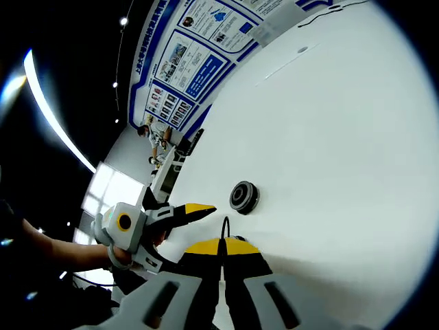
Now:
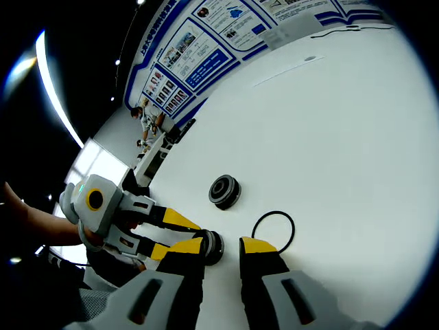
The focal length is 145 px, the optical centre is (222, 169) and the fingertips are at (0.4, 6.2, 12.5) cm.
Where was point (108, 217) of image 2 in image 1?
[136, 236]
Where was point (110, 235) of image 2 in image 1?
[137, 254]
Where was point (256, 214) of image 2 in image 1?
[277, 217]
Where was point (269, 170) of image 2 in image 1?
[283, 172]
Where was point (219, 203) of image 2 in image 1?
[241, 209]
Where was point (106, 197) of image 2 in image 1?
[133, 219]
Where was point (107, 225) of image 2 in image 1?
[136, 243]
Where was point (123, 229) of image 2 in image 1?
[149, 250]
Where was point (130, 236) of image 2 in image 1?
[155, 258]
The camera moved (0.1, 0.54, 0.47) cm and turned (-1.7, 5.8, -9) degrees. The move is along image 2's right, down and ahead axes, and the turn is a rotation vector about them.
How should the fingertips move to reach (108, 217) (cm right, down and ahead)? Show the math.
Match in image 1: (136, 236)
Lens distortion: too large to triangulate
Depth ≈ 13.9 cm
Right of the camera ≈ -15.0 cm
Down from the camera ≈ 6.3 cm
Offset = (right, down, depth) - fingertips = (-15.0, 6.3, 13.9) - (0.4, 6.2, 12.5) = (-15.4, 0.1, 1.4) cm
Between the fingers? no
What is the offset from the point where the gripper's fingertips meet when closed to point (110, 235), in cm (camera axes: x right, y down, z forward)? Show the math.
Match in image 1: (137, 254)
Lens distortion: too large to triangulate
Depth ≈ 13.6 cm
Right of the camera ≈ -15.1 cm
Down from the camera ≈ 8.9 cm
Offset = (right, down, depth) - fingertips = (-15.1, 8.9, 13.6) - (0.4, 6.2, 12.5) = (-15.5, 2.7, 1.1) cm
Between the fingers? no
